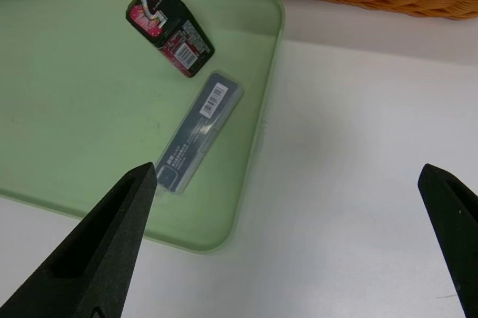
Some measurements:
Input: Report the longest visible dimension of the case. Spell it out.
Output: Twelve centimetres.
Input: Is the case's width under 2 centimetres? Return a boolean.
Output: False
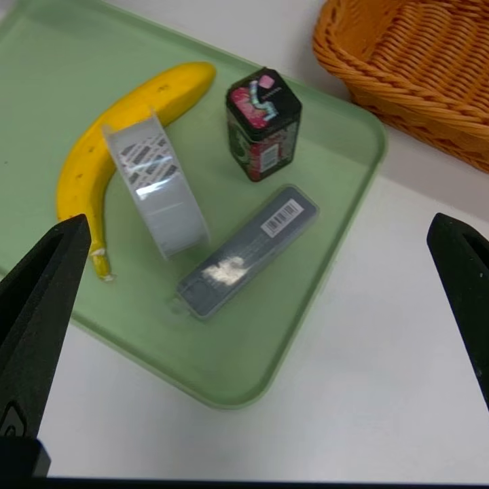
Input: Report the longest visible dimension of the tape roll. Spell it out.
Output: Nine centimetres.
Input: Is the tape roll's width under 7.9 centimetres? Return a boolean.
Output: True
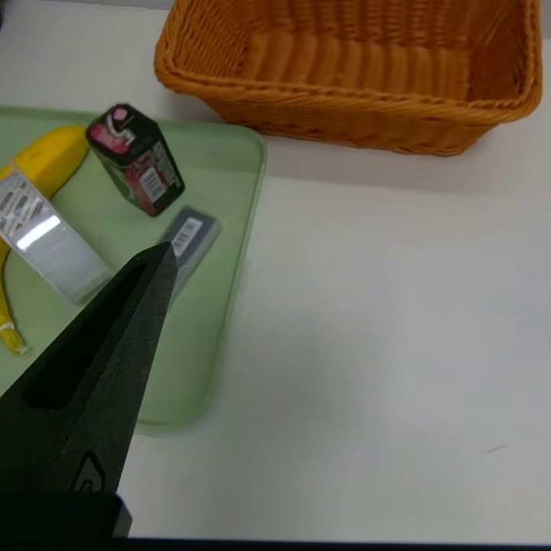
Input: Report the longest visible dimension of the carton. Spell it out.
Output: Eight centimetres.
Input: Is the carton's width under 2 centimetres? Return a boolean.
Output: False
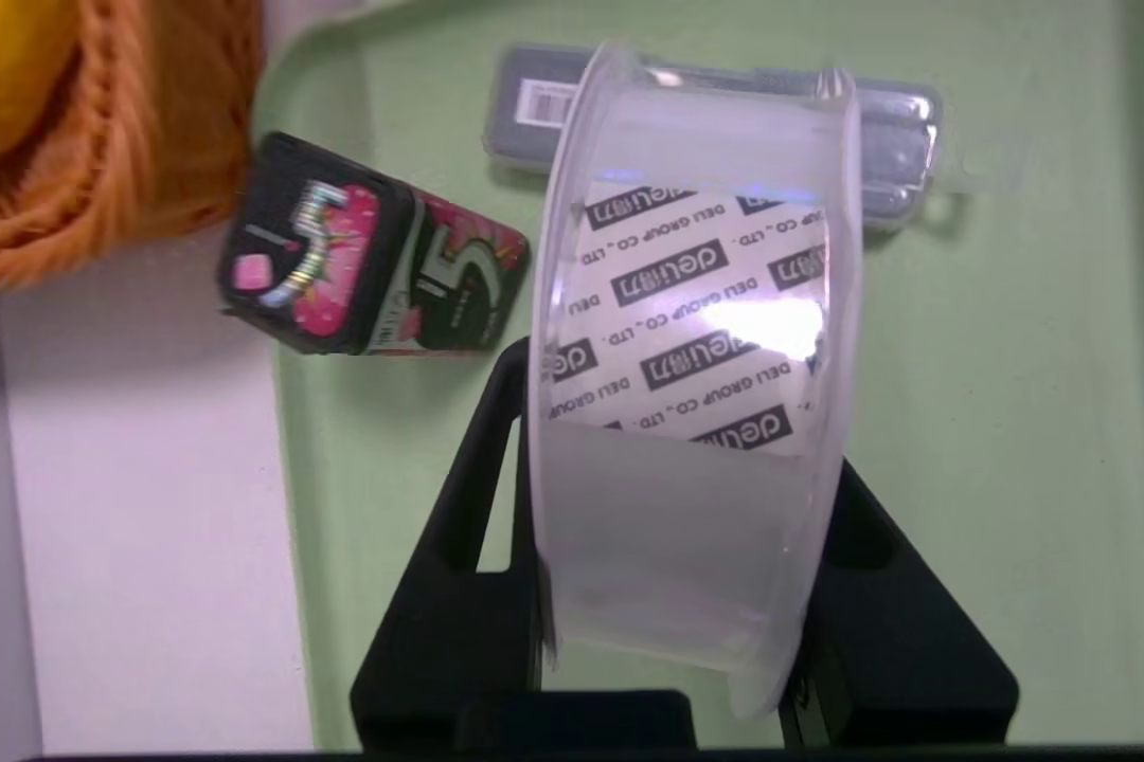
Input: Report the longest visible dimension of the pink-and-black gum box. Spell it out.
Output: Eight centimetres.
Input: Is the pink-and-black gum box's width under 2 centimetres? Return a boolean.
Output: False
